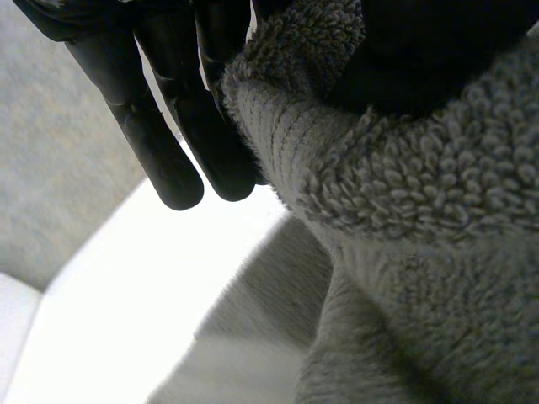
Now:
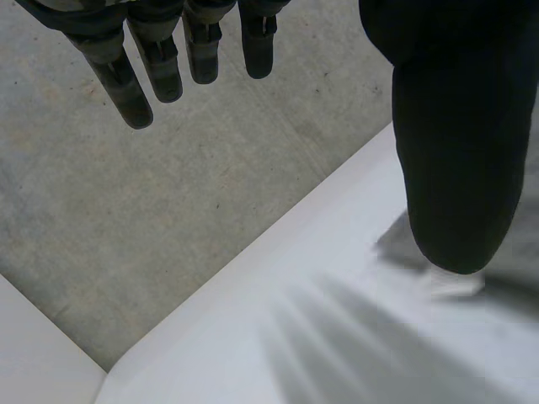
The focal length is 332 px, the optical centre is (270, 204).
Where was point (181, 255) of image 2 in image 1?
[96, 172]
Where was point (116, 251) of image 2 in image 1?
[21, 175]
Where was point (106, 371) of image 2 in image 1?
[43, 292]
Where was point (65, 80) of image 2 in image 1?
out of view
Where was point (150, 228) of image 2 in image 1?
[54, 147]
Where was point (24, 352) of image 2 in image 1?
out of view
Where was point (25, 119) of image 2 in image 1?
out of view
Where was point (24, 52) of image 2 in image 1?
out of view
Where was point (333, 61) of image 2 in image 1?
out of view
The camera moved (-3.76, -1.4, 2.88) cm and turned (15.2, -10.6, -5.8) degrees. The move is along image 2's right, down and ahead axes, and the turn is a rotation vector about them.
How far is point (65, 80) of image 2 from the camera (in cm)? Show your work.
In image 1: out of view, so can't triangulate
Estimated depth ≈ 57.5 cm
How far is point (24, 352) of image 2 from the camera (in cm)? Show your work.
In image 1: out of view, so can't triangulate
Estimated depth ≈ 46.8 cm
